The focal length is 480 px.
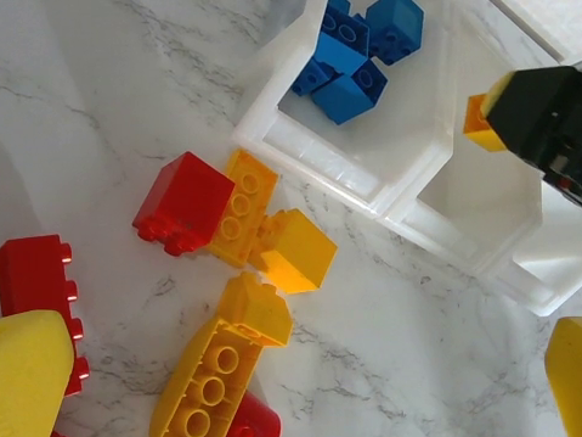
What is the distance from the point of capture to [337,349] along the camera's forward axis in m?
0.320

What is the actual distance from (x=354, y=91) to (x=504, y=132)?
101 mm

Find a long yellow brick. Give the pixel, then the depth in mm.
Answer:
[222,376], 245 mm

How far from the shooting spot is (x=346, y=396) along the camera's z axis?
317 millimetres

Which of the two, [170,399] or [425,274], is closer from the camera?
[170,399]

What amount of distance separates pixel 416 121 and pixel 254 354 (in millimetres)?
184

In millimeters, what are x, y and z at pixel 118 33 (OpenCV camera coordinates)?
(-98, -105, 265)

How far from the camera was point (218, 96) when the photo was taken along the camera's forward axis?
0.983 ft

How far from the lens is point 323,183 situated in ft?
0.983

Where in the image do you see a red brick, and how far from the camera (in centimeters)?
(184, 202), 23.6 centimeters

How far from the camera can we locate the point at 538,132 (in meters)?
0.278

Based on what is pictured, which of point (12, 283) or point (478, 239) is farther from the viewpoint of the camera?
point (478, 239)

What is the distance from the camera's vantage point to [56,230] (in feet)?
0.743

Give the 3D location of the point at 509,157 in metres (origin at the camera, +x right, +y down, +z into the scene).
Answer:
(0.189, -0.052, 0.402)

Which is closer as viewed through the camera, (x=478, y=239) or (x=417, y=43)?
(x=417, y=43)

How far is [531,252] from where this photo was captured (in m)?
0.465

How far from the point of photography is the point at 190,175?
9.47 inches

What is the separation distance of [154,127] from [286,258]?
0.343 feet

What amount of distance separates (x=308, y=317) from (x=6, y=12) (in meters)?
0.237
